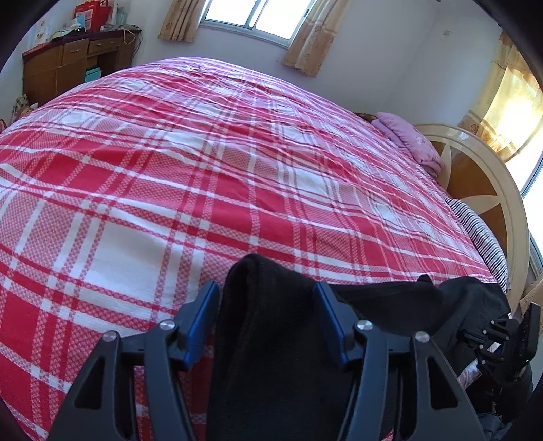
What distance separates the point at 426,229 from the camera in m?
0.36

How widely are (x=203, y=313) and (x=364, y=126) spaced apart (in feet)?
4.04

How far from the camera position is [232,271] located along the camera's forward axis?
11.8 cm

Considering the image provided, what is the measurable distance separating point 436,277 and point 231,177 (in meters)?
0.35

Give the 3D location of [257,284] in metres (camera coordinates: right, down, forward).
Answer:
(-0.004, 0.028, 0.109)

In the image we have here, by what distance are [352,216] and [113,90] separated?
43.5cm

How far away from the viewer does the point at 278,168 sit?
0.813 feet

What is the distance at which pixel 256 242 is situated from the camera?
0.16m

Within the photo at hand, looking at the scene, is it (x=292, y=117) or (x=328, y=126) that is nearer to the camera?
(x=292, y=117)

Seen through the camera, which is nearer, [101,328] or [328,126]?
[101,328]

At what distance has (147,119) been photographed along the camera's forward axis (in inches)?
8.18

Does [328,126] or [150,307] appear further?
[328,126]

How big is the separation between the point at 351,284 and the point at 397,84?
2717 millimetres

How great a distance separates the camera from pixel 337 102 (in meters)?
1.88

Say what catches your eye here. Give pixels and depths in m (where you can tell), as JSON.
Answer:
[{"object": "wooden dresser", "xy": [67, 68]}, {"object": "pants", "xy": [272, 339], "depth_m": 0.101}, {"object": "pink pillow", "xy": [411, 142], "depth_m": 1.027}, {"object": "round cream headboard", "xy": [489, 190]}]

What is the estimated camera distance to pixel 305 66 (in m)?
1.51

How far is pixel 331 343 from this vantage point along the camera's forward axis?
81 millimetres

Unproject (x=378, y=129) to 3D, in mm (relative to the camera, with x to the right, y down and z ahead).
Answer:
(853, -771, 1262)
